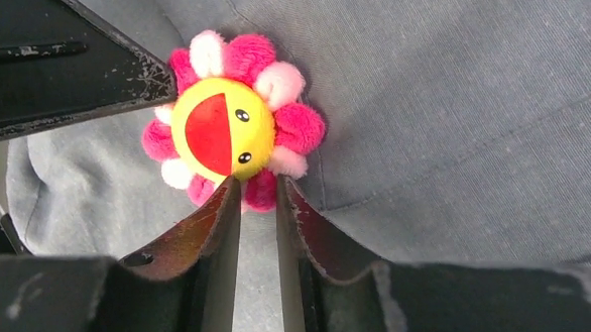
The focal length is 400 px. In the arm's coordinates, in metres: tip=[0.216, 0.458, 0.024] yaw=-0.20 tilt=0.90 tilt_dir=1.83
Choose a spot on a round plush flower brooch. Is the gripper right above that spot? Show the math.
Round plush flower brooch: pixel (238, 122)
Going straight down, the gripper lands at: (258, 180)
Offset right in the image ≈ 0.000 m
Offset up in the image ≈ 0.022 m
Image right, in the arm's axes = (cos(yaw), sin(yaw)) = (cos(-0.20), sin(-0.20)) = (0.980, -0.199)
Image up, in the arm's axes = (-sin(yaw), cos(yaw)) = (0.199, 0.980)
Move = offset right × image right + offset up × image up = 0.000 × (0.980, -0.199) + 0.022 × (0.199, 0.980) = (0.004, 0.022) m
Target = tip + move = (0.216, 0.458) + (0.004, 0.022) = (0.220, 0.480) m
Length of the move = √(0.004² + 0.022²) = 0.022 m
Lined up (within 0.02 m)? 0.022 ≥ 0.02, so no
